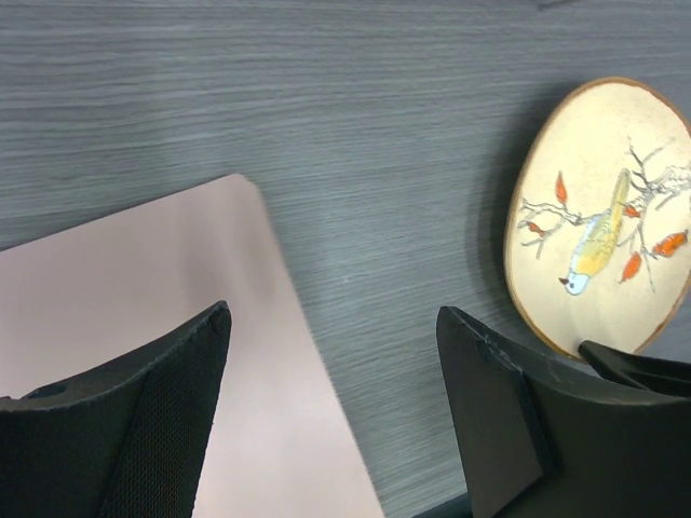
> The point at column 329, row 381 nearer to the lens than the point at column 479, row 201?
[1] Yes
[2] No
1
> The point at column 10, row 157 nearer to the lens than the point at column 653, row 207?
[1] No
[2] Yes
2
> The point at column 415, row 16 nearer to the lens than the point at column 32, row 114?
[1] No
[2] Yes
1
> How far is the point at column 375, row 305 from me, looking through this camera?
[1] 6.4 cm
[2] 12.8 cm
[3] 25.7 cm
3
